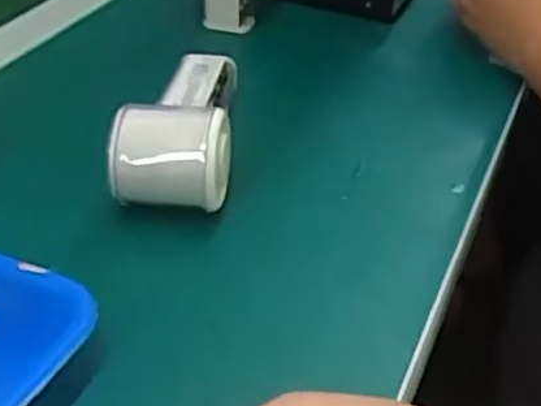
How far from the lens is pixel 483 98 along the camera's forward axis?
0.601 meters

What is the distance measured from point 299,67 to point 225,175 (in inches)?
7.24

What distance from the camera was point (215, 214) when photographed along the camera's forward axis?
48.1 cm

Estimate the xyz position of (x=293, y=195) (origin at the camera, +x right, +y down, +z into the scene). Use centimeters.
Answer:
(1.4, -0.5, 50.0)

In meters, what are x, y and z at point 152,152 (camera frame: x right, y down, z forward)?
(-0.061, -0.027, 0.449)

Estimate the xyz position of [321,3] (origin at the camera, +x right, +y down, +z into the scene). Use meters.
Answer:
(0.044, -0.168, 0.699)

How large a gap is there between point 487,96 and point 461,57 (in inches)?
2.34

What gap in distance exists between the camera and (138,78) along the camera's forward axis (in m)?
0.552

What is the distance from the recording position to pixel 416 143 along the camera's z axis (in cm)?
55.3

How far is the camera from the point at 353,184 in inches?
20.31

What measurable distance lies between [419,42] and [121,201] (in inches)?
11.82

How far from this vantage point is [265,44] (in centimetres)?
64.9

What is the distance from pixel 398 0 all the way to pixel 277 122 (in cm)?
20.3

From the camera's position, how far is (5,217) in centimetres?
49.3

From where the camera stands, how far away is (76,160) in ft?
1.669

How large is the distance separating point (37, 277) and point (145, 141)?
3.65 inches

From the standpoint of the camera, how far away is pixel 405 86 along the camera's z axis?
2.003 ft
